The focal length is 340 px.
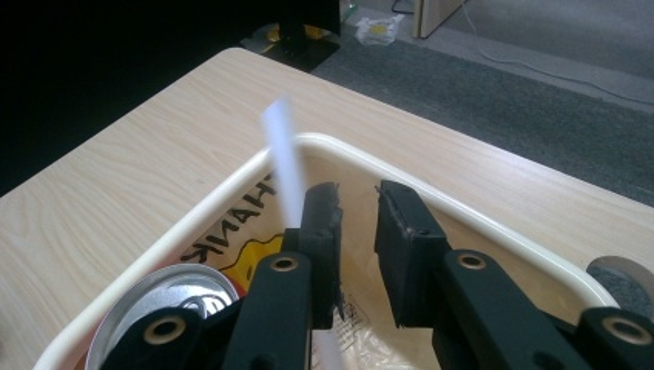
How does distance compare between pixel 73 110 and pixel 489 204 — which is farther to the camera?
pixel 73 110

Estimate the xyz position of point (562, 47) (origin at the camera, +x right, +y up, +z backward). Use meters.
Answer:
(1.004, 0.588, -1.417)

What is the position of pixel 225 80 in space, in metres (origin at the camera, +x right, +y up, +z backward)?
(-0.139, 0.144, -0.464)

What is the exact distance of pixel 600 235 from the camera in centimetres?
27.1

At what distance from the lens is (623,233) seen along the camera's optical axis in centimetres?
26.9

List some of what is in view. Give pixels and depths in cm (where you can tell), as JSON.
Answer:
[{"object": "strip", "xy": [281, 154]}, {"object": "yellow printed wrapper", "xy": [249, 248], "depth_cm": 18.3}]

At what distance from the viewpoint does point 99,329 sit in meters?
0.117

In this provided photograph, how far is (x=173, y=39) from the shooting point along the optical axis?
3.500 feet

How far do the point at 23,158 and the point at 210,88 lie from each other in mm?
706

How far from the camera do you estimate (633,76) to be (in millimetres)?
1268

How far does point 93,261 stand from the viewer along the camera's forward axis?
0.315 meters

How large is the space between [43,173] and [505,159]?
0.517 m

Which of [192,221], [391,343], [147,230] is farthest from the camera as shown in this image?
[147,230]

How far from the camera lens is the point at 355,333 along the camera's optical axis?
241mm

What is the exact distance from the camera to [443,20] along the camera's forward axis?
1631mm

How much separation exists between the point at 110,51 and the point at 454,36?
1.387 meters

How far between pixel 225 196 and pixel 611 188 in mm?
1242

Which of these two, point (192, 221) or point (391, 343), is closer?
point (192, 221)
